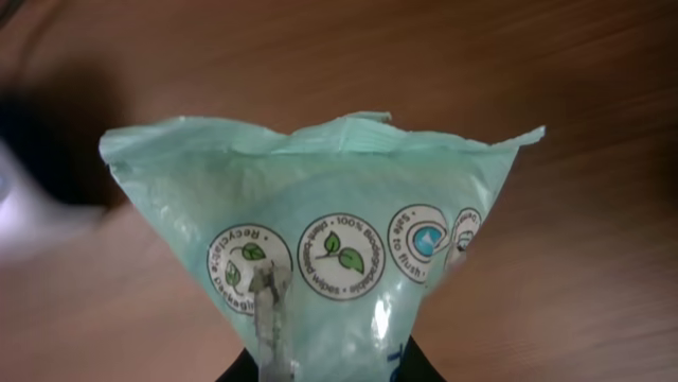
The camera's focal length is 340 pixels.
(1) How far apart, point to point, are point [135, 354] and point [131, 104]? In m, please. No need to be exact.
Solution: Straight line: 0.20 metres.
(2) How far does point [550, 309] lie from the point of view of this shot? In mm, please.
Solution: The camera is 254 millimetres from point [550, 309].
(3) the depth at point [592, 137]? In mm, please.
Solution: About 239 millimetres.
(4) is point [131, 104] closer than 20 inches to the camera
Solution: yep
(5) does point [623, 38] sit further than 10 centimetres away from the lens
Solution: yep
